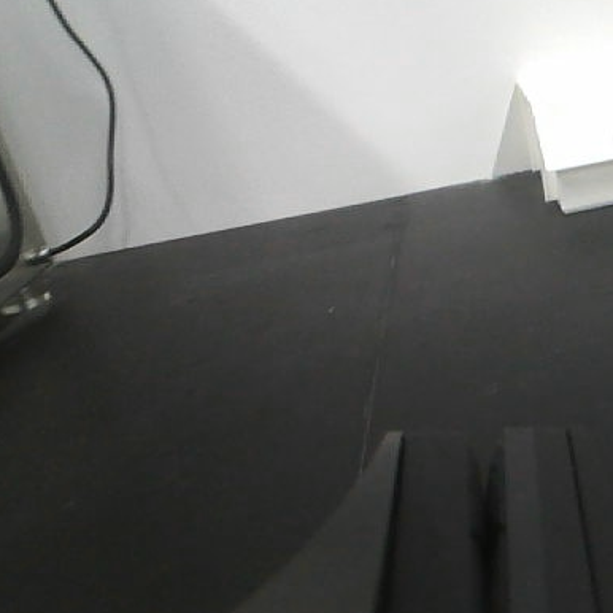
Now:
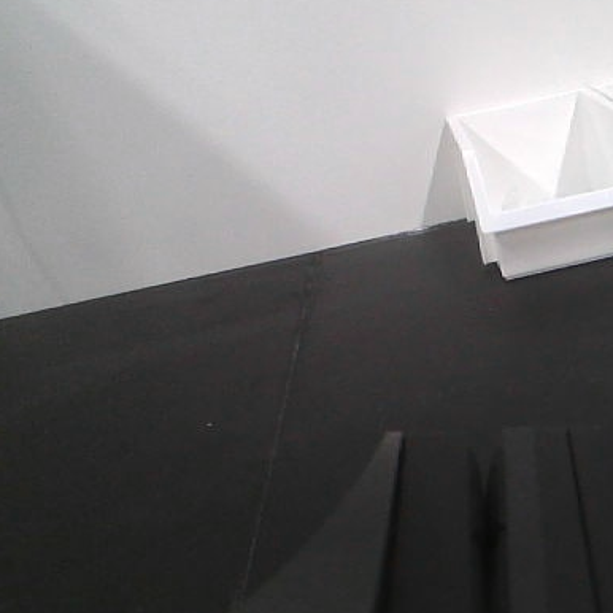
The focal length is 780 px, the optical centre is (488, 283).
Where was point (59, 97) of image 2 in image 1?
[198, 59]
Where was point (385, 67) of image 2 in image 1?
[466, 36]
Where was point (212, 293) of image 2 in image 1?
[317, 225]
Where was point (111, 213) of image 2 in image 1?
[236, 158]
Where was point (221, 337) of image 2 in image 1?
[331, 255]
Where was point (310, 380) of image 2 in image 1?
[408, 282]
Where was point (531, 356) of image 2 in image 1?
[585, 264]
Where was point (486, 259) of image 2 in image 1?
[548, 197]
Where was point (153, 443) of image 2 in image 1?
[290, 322]
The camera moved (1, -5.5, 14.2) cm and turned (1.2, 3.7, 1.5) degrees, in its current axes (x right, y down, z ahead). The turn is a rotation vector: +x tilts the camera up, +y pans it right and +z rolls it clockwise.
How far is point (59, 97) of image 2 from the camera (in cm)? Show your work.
In image 1: (198, 59)
Lens distortion: small
Corrected for the turn = (198, 59) rotated by (-1.2, -3.7, -1.5) degrees = (135, 79)
Parallax in x = 135 − 59 = 76 px
Pixels from centre = 135 − 488 = -353 px
Depth = (focal length × move right − pixels from centre × move ahead) / parallax = (780 × 1 − (-353) × 14.2) / 76 = (780 − (-5012.6)) / 76 = 5792.6 / 76 = 76.2 cm
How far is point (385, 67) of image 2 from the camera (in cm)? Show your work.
In image 1: (466, 36)
Lens distortion: small
Corrected for the turn = (466, 36) rotated by (-1.2, -3.7, -1.5) degrees = (409, 54)
Parallax in x = 409 − 385 = 24 px
Pixels from centre = 409 − 488 = -79 px
Depth = (focal length × move right − pixels from centre × move ahead) / parallax = (780 × 1 − (-79) × 14.2) / 24 = (780 − (-1121.8)) / 24 = 1901.8 / 24 = 79.2 cm
